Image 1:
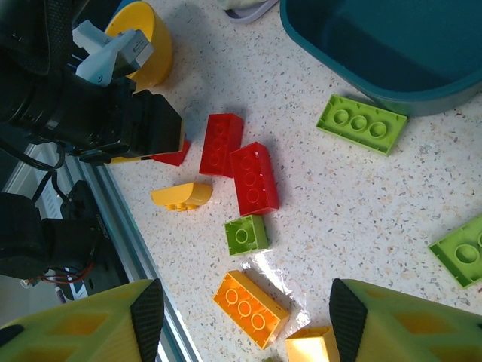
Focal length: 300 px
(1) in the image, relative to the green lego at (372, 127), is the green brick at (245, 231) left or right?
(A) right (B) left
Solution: B
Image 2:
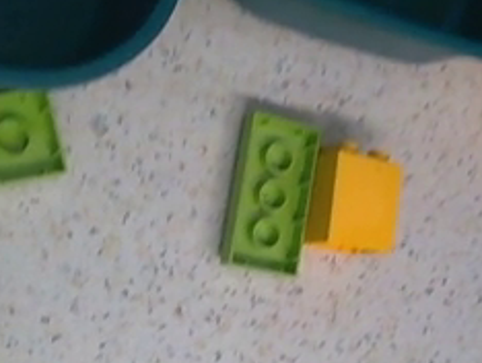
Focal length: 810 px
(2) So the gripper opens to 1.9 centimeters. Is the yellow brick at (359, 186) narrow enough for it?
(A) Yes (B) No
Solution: B
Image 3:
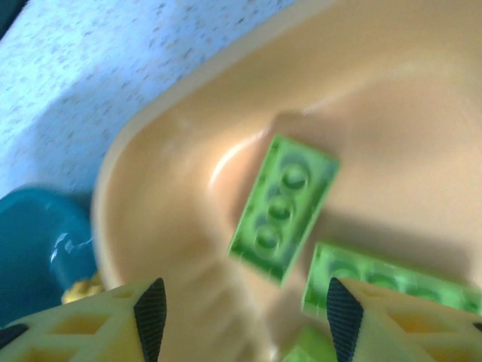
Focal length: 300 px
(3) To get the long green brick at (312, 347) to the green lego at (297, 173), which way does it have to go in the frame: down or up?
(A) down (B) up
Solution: B
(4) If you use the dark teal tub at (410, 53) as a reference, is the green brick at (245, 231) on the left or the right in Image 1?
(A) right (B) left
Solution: B
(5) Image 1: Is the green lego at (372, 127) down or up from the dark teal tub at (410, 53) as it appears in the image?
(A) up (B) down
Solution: B
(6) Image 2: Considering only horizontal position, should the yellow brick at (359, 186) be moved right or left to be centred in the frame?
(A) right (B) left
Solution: B
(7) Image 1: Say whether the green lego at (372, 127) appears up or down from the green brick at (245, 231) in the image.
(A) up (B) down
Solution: A
